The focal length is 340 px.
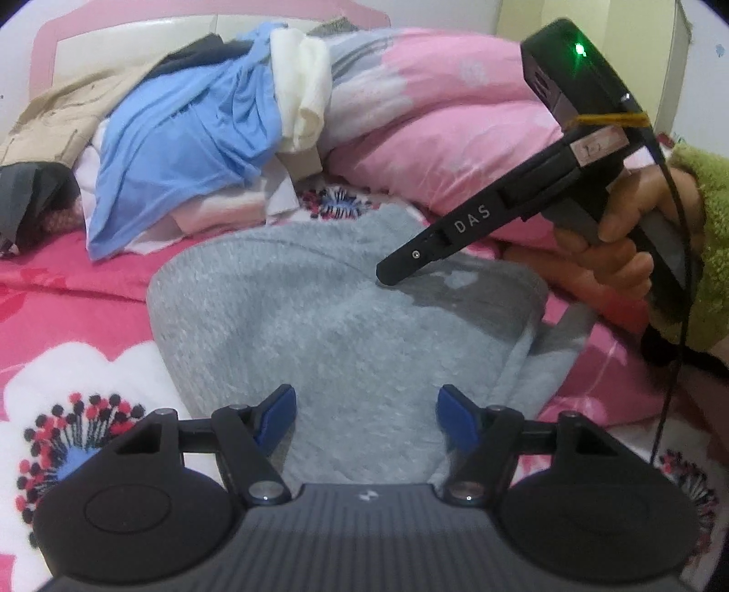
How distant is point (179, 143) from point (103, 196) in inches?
3.81

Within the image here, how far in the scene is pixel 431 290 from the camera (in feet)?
0.704

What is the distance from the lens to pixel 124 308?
0.228 metres

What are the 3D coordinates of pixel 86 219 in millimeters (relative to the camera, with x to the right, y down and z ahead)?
(-307, -103, 272)

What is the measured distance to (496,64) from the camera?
34.9 centimetres

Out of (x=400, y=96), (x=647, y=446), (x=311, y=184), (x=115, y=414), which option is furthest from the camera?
(x=311, y=184)

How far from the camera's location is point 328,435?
15.3 centimetres

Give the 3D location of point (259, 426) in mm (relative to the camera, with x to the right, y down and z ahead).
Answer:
(-33, 35, 98)

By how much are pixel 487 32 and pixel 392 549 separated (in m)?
2.078

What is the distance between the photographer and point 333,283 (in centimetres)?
21.8

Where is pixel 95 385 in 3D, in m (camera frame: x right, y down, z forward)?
(-0.181, 0.049, 0.172)

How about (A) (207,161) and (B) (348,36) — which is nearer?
(A) (207,161)

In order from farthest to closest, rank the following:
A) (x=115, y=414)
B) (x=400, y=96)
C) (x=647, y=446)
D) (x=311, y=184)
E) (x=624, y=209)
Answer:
(x=311, y=184), (x=400, y=96), (x=647, y=446), (x=115, y=414), (x=624, y=209)

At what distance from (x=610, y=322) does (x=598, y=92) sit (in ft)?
1.000

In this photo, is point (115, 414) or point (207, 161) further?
point (207, 161)

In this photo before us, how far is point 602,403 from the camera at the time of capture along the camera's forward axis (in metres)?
0.223

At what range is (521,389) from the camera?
167 millimetres

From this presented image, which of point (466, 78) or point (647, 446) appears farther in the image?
point (466, 78)

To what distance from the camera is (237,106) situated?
340mm

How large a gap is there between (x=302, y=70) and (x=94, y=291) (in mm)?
358

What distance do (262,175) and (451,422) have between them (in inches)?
13.64

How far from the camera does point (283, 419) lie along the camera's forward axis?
0.384 ft

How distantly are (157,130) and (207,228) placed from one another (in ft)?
0.411
